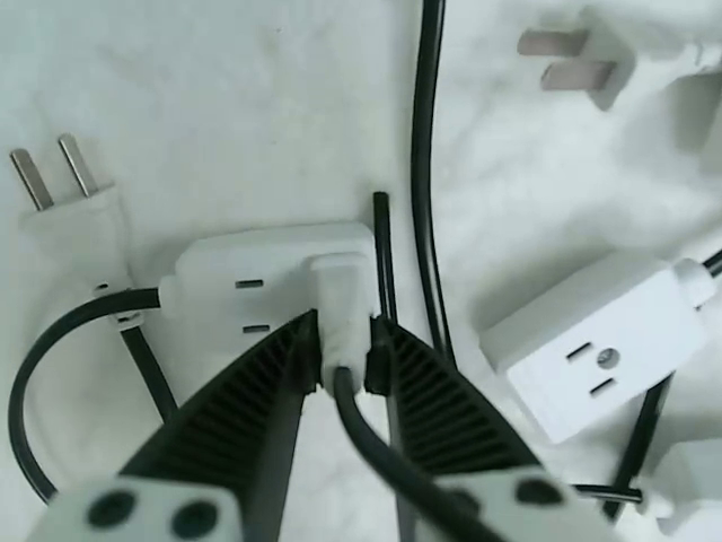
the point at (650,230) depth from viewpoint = 0.132m
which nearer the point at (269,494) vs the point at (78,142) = The point at (269,494)
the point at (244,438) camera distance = 0.092m
